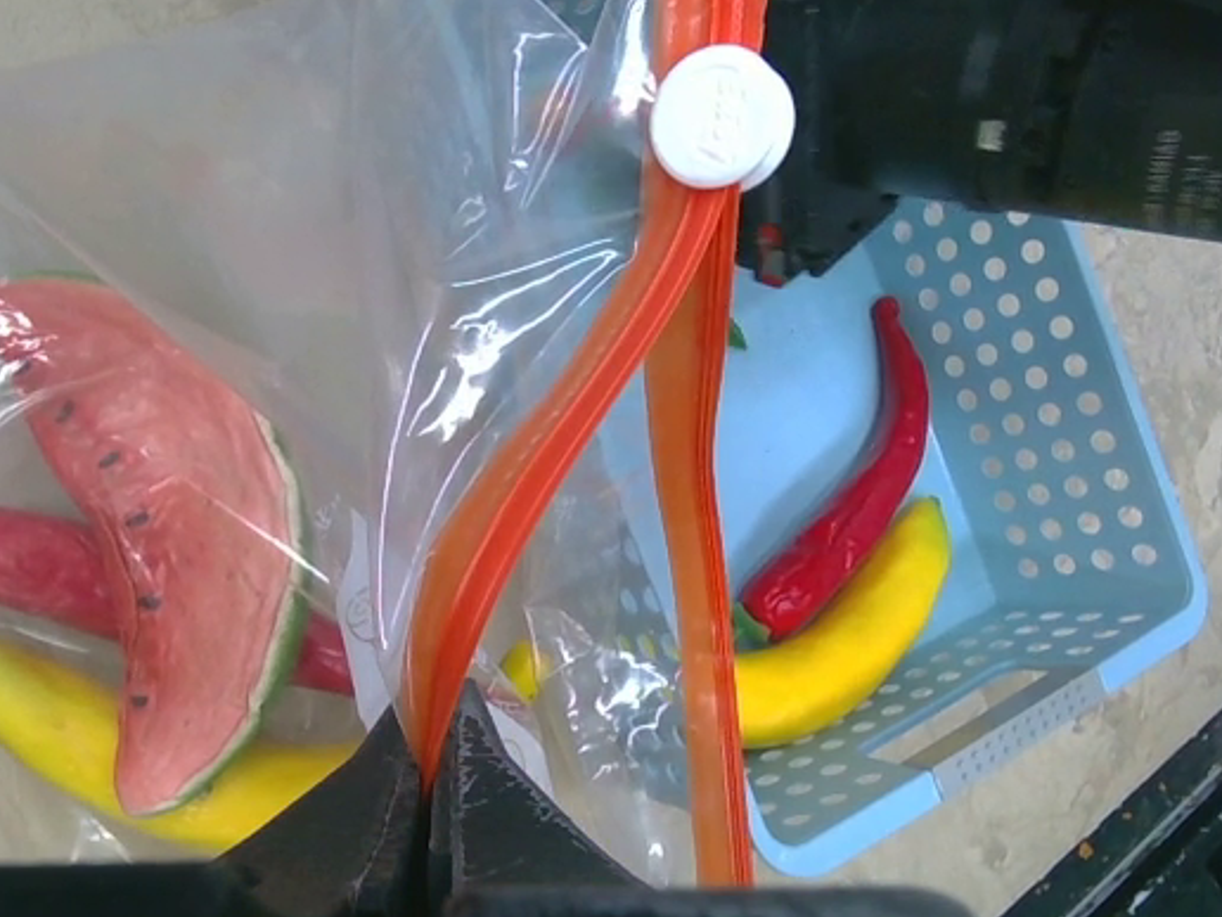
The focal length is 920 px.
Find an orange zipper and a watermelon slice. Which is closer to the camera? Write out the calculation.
Orange zipper: at (664, 297), depth: about 11.5 cm
Watermelon slice: at (176, 470), depth: about 24.0 cm
Comparison: 11.5 < 24.0
Answer: orange zipper
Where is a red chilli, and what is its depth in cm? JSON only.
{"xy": [796, 584], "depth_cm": 33.2}
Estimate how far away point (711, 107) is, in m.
0.11
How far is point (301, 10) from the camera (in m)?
0.32
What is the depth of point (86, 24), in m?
0.30
